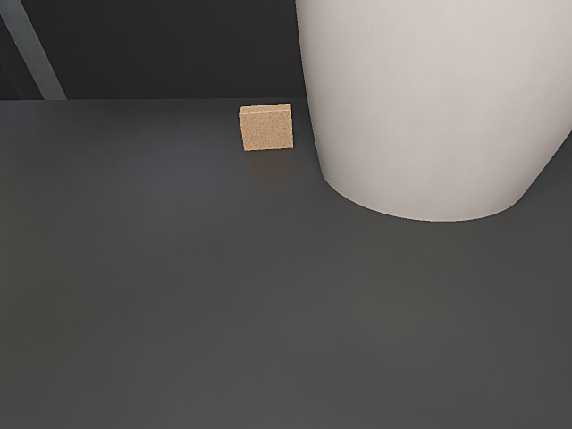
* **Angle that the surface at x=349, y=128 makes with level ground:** 82°
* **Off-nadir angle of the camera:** 53°
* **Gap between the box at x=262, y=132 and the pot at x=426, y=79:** 1 in
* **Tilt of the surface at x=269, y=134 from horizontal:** 90°
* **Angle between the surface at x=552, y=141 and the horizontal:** 81°
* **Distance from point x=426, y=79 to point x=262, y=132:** 8 in
